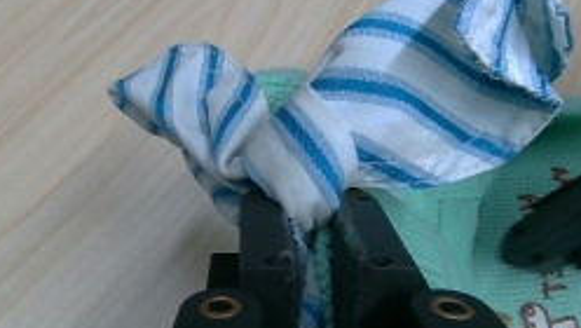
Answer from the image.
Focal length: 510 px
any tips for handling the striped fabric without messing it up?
hold it gently by the knot and avoid tugging on the loose ends so it doesn't come undone.
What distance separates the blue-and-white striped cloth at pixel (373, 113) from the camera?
10.8 cm
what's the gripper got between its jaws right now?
it's at the knotted part of some striped fabric, with a bit of green cord or fabric there too.
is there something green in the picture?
yes, there's green fabric
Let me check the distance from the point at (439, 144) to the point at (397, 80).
1.7 cm
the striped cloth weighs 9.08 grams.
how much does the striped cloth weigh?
it weighs 9.08 grams.
